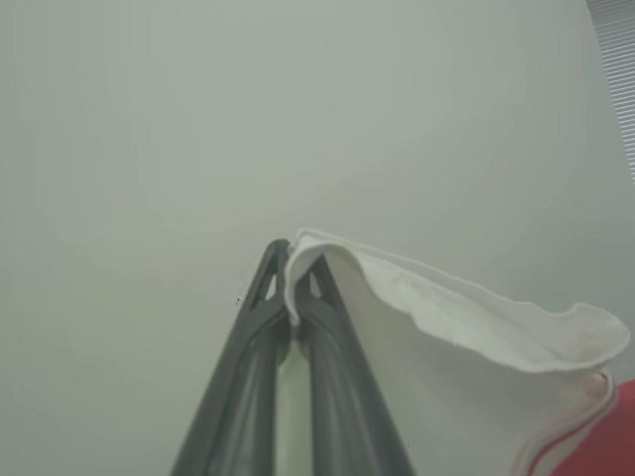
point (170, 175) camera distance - 45.1 centimetres
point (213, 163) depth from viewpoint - 47.2 centimetres
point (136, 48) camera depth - 45.0 centimetres
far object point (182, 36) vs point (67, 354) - point (182, 36)
